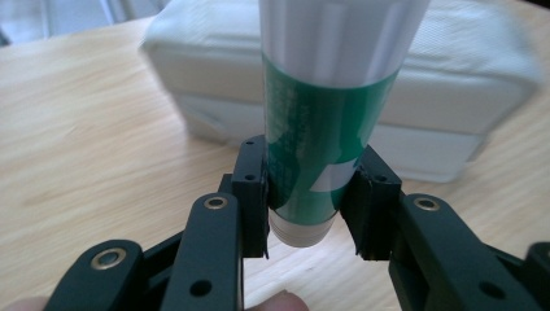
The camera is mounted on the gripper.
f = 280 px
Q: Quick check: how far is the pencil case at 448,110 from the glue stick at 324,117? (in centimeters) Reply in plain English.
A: Just about 11.9 cm.
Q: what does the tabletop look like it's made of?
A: light wood or wood laminate
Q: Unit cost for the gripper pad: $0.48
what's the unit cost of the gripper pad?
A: $0.48
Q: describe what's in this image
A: A black gripper holds a green and white glue stick over a light wood-look table, with a white case-like object behind it.
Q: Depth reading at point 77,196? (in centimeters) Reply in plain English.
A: Looks like 18.7 cm.
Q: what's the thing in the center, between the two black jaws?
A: a green and white glue stick
